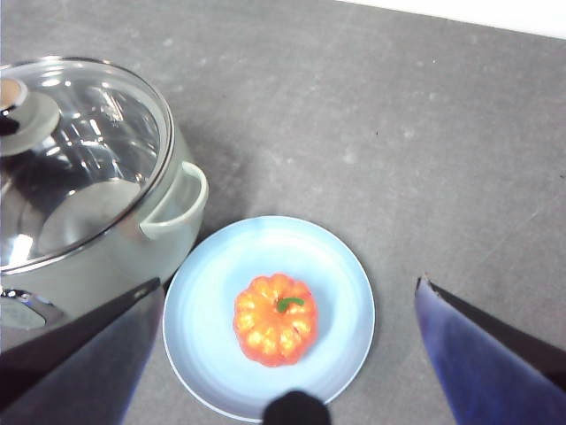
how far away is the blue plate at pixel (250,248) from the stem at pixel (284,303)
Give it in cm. 11 cm.
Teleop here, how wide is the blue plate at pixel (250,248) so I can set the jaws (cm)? 20 cm.
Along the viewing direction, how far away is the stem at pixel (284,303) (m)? 0.34 m.
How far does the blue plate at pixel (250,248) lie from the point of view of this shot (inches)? 17 in.
